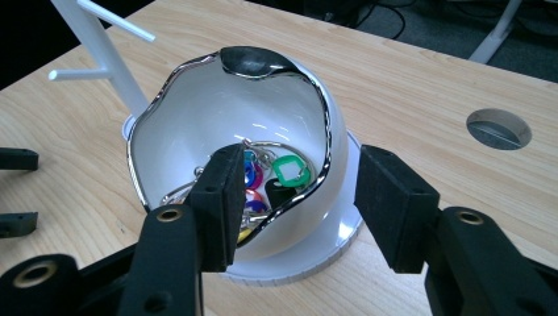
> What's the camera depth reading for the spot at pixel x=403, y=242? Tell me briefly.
The spot at pixel x=403, y=242 sits about 7.7 cm away.
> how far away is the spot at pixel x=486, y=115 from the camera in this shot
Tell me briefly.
27.4 cm.
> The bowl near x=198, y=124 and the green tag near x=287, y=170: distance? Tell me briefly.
Around 7.6 cm.
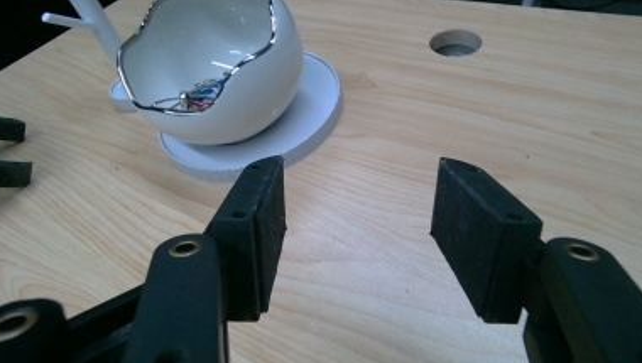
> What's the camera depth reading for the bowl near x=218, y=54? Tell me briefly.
The bowl near x=218, y=54 sits about 32.2 cm away.
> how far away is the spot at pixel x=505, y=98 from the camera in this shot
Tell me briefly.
29.5 cm.
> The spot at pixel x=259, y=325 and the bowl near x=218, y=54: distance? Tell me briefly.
Around 22.8 cm.
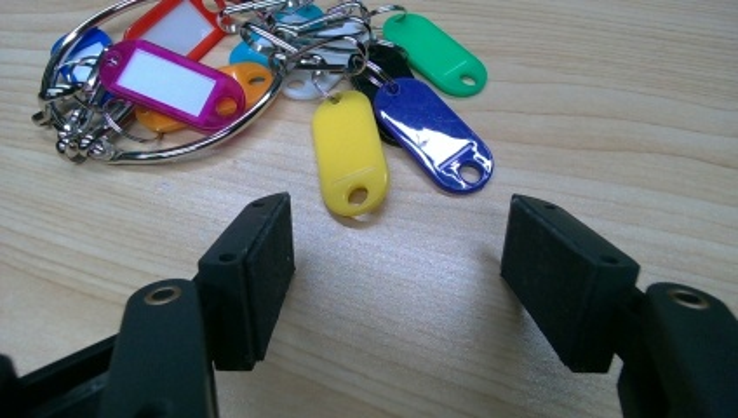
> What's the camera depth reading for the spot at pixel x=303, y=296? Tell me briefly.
The spot at pixel x=303, y=296 sits about 10.5 cm away.
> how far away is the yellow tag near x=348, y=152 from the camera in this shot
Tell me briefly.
11.8 cm.
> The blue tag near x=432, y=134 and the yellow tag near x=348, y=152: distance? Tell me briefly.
Around 2.8 cm.
